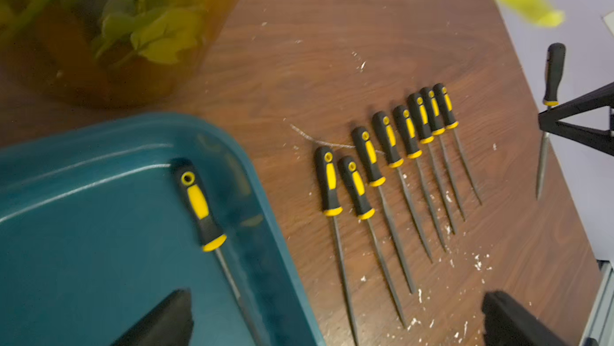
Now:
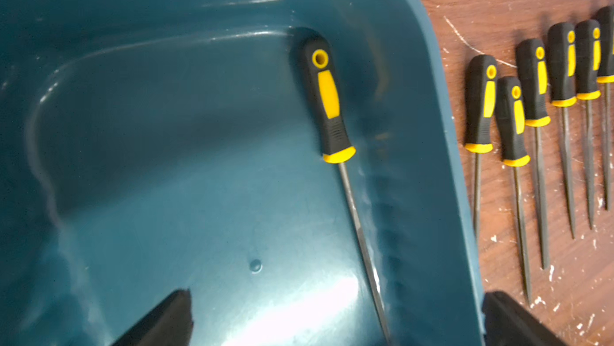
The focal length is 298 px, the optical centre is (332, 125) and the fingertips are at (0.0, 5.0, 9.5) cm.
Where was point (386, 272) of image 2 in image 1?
[268, 329]
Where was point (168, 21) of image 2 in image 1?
[66, 175]
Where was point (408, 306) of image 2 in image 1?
out of view
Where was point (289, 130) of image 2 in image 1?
[175, 232]
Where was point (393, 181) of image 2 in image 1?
[260, 254]
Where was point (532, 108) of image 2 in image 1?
[371, 173]
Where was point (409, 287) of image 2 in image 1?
[292, 337]
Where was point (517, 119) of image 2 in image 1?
[357, 185]
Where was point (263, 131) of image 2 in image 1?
[151, 238]
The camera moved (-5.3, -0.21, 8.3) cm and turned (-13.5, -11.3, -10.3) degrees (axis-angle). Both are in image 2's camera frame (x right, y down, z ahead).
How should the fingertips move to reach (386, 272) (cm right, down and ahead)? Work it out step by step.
In image 1: (268, 329)
Lens distortion: small
Without the rotation = (268, 329) rotated by (13.5, 11.3, 10.3) degrees = (307, 227)
Shift in x = 307 - 386 = -79 px
Pixels from centre = 307 - 332 = -25 px
Depth = (focal length * move right - pixels from centre * move ahead) / shift = (298 * (-5.3) - (-25) * 8.3) / (-79) = (-1579.4 - (-207.5)) / (-79) = -1371.9 / (-79) = 17.4 cm
Right of the camera ≈ 3.1 cm
Down from the camera ≈ 7.9 cm
Offset = (right, down, depth) - fingertips = (3.1, 7.9, 17.4) - (0.0, 5.0, 9.5) = (3.1, 2.9, 7.9) cm
Between the fingers? no
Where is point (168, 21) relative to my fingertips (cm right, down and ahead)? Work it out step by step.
In image 1: (66, 175)
Lens distortion: small, but non-square pixels can throw off triangulation
Depth ≈ 12.3 cm
Right of the camera ≈ -6.8 cm
Down from the camera ≈ -4.0 cm
Offset = (right, down, depth) - fingertips = (-6.8, -4.0, 12.3) - (0.0, 5.0, 9.5) = (-6.8, -9.0, 2.8) cm
Between the fingers? no
